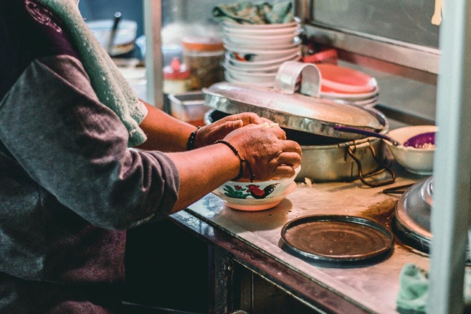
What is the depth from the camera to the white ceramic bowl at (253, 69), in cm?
241.6
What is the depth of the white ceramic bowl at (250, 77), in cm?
242.6
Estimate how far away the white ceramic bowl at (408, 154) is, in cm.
185.5
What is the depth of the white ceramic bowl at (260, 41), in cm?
237.9
